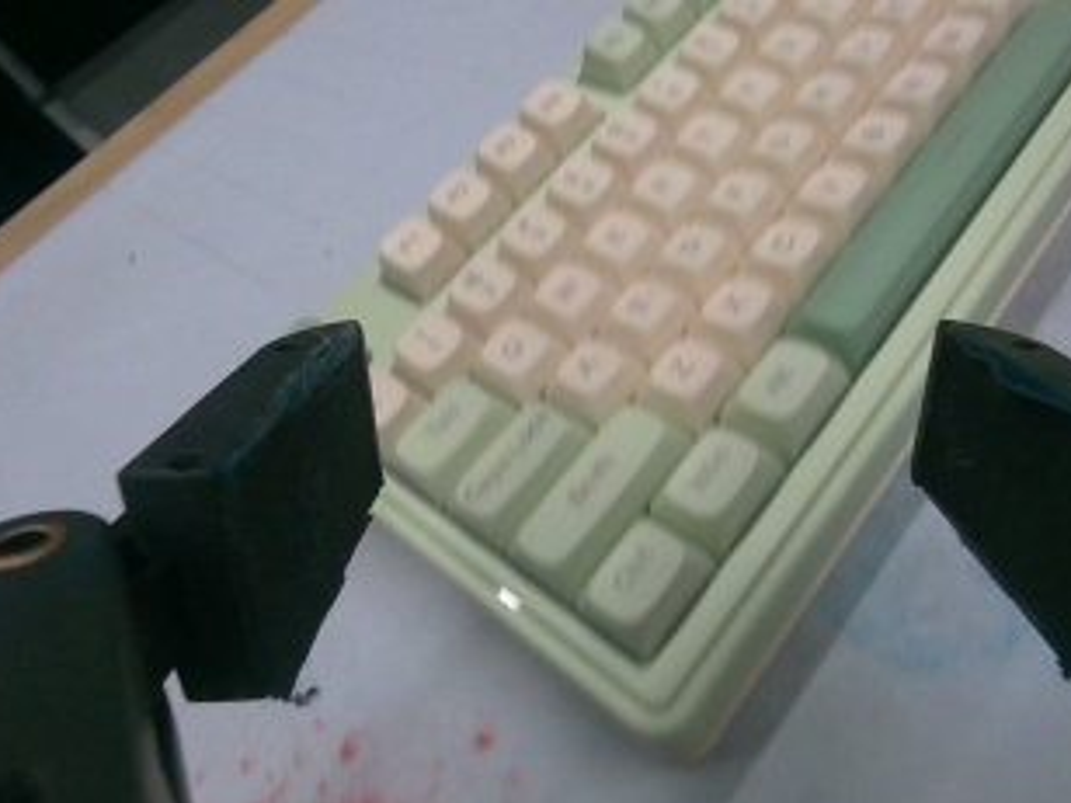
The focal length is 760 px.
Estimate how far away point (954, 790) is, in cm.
12.7
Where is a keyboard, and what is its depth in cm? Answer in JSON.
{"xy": [655, 293], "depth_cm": 16.8}
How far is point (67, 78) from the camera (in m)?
1.322
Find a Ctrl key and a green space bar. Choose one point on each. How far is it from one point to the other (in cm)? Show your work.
Ctrl key: at (648, 582), depth ≈ 13.3 cm
Green space bar: at (881, 269), depth ≈ 15.6 cm
Difference in the image plane ≈ 7.8 cm
Depth difference = 15.6 − 13.3 = 2.3 cm
Total distance = √(difference in the image plane² + depth difference²) = √(7.8² + 2.3²) = 8.1 cm
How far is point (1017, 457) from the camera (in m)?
0.085
